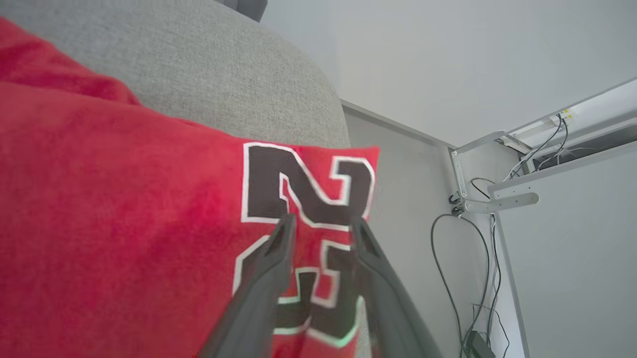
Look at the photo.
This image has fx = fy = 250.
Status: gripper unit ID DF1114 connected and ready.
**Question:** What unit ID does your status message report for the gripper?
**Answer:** DF1114

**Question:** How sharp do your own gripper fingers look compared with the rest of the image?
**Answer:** The gripper fingers look blurry, while much of the rest of the scene is sharper.

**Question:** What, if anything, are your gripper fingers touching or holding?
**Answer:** The gripper fingers appear to be at the red fabric with dark, white-edged markings, but it's not clear whether they are gripping it.

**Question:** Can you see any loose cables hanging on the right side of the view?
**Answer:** Yes, dark cables.

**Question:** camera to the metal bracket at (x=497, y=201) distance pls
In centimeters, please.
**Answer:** Its depth is about 86 centimeters.

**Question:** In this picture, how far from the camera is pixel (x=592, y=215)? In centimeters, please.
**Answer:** Roughly 64 centimeters from the viewpoint.

